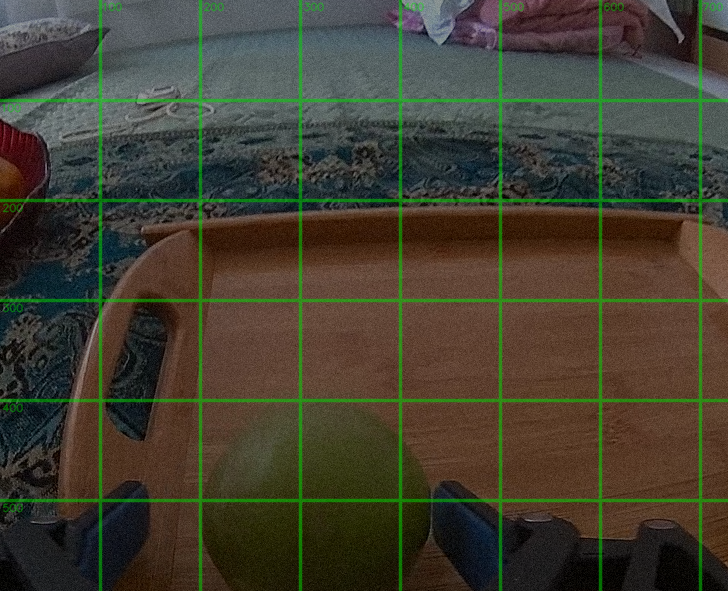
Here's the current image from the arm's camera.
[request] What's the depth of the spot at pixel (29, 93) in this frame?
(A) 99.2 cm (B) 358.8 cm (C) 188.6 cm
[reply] A
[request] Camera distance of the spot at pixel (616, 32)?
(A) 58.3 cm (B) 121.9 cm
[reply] B
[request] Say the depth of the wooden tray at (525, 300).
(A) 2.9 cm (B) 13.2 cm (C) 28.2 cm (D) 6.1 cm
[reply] C
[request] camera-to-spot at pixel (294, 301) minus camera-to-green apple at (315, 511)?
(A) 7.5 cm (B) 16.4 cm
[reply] B
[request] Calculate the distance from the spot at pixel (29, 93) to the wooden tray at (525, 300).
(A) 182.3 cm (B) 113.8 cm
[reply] B
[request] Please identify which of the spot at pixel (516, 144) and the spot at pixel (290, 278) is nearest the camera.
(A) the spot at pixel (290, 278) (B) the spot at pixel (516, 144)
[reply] A
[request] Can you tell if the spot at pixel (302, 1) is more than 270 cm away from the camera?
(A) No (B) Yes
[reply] A
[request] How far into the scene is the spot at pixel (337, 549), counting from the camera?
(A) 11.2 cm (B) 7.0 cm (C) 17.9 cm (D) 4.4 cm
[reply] A
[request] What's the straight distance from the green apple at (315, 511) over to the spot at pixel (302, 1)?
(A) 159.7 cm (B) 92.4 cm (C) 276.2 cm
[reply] A
